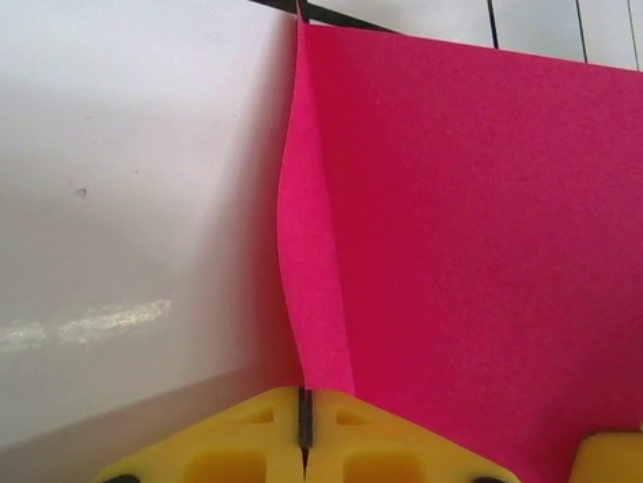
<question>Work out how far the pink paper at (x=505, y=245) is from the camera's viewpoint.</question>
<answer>~0.110 metres</answer>
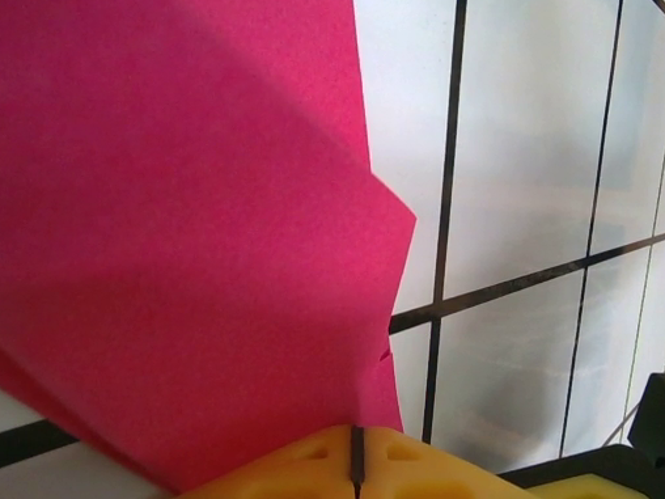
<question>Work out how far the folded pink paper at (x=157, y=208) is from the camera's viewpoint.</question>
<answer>~0.060 metres</answer>
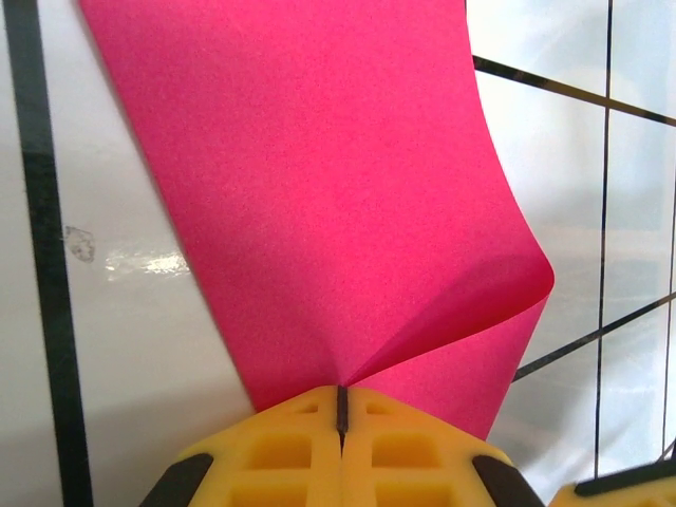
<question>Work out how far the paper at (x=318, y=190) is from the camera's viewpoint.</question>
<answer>~0.088 metres</answer>
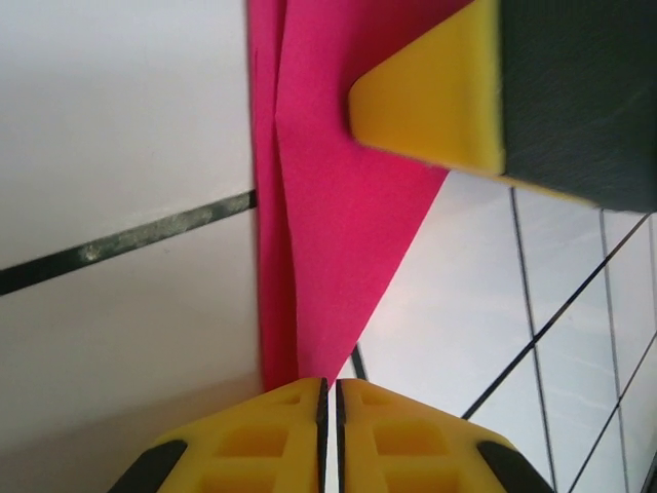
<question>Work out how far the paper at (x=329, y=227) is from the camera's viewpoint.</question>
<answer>~0.105 metres</answer>
